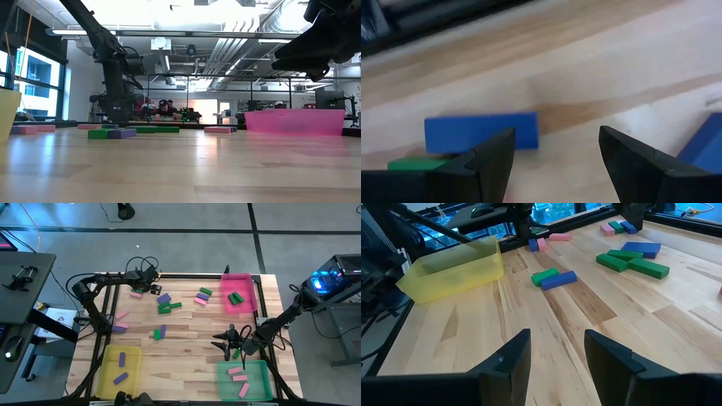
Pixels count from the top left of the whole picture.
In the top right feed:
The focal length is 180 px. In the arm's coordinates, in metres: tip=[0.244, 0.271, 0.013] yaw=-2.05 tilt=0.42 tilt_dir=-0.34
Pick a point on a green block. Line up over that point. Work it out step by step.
Green block: at (417, 164)
Spot straight below the gripper: (558, 130)
Error right in the image: about -0.100 m
Error up in the image: about -0.022 m
Image right, in the arm's axes = (cos(yaw), sin(yaw)) = (cos(-2.05), sin(-2.05)) = (-0.461, -0.887)
Image up, in the arm's axes = (-sin(yaw), cos(yaw)) = (0.887, -0.461)
Move = error right * image right + error up * image up = -0.100 * (-0.461, -0.887) + (-0.022) * (0.887, -0.461) = (0.027, 0.099) m
Target = tip + move = (0.244, 0.271) + (0.027, 0.099) = (0.271, 0.370) m
Length of the move = sqrt(0.027^2 + 0.099^2) = 0.103 m
Already lined up (within 0.02 m)? 0.103 >= 0.02, so no
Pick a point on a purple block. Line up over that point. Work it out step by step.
Purple block: at (479, 132)
Spot straight below the gripper: (558, 130)
Error right in the image: about -0.055 m
Error up in the image: about 0.000 m
Image right, in the arm's axes = (cos(yaw), sin(yaw)) = (cos(-2.05), sin(-2.05)) = (-0.461, -0.887)
Image up, in the arm's axes = (-sin(yaw), cos(yaw)) = (0.887, -0.461)
Move = error right * image right + error up * image up = -0.055 * (-0.461, -0.887) + 0.000 * (0.887, -0.461) = (0.025, 0.049) m
Target = tip + move = (0.244, 0.271) + (0.025, 0.049) = (0.269, 0.320) m
Length of the move = sqrt(0.025^2 + 0.049^2) = 0.055 m
Already lined up (within 0.02 m)? 0.055 >= 0.02, so no
